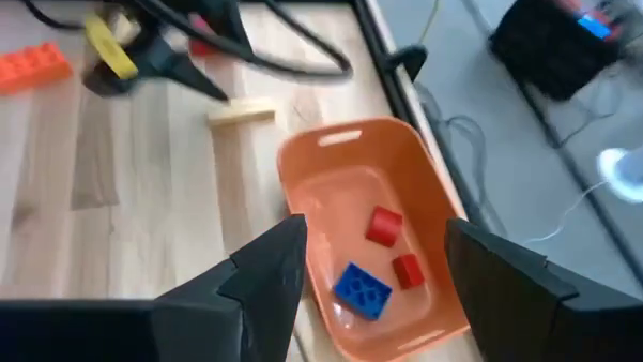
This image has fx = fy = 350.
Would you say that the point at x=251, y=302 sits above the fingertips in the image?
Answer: No.
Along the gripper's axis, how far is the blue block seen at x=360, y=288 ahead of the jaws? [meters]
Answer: About 0.167 meters along the axis.
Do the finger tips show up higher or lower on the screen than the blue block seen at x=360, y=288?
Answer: In the shot, the finger tips appear higher than the blue block seen at x=360, y=288.
